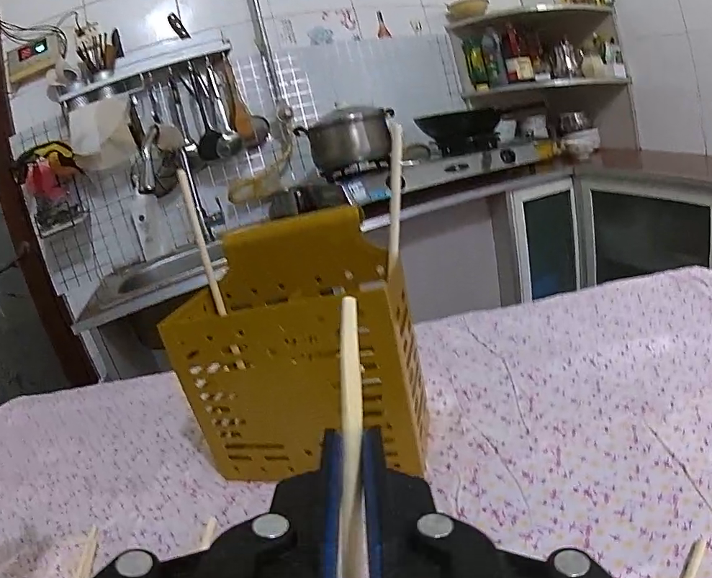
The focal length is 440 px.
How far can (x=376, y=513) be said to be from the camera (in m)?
0.077

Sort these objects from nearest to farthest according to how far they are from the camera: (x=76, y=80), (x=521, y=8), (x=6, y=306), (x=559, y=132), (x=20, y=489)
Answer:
(x=20, y=489) < (x=76, y=80) < (x=6, y=306) < (x=521, y=8) < (x=559, y=132)

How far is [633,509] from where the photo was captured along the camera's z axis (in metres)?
0.186

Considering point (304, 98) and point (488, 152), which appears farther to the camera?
point (304, 98)

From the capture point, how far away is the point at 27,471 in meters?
0.341

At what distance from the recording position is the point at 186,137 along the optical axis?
4.123ft

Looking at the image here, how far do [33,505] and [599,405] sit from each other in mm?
482

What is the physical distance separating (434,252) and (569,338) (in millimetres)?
882

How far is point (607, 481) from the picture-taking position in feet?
0.696

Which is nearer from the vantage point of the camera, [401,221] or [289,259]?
[289,259]

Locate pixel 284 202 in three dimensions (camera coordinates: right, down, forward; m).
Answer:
(-0.240, -0.292, 1.462)

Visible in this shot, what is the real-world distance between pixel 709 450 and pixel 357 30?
5.704ft

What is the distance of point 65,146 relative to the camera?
1072 mm

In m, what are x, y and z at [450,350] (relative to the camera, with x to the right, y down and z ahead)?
(0.088, 0.056, 0.402)

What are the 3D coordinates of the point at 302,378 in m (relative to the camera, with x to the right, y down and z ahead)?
(-0.031, 0.052, 0.255)

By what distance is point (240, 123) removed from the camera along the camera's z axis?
1337mm

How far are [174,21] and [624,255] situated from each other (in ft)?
5.617

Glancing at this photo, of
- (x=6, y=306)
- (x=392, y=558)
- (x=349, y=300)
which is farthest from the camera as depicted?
(x=6, y=306)

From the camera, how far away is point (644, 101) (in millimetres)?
1432

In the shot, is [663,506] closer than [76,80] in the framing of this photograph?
Yes

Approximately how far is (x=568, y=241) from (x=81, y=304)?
66.51 inches

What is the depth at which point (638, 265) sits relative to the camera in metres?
1.237

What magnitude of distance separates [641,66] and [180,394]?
6.396 ft
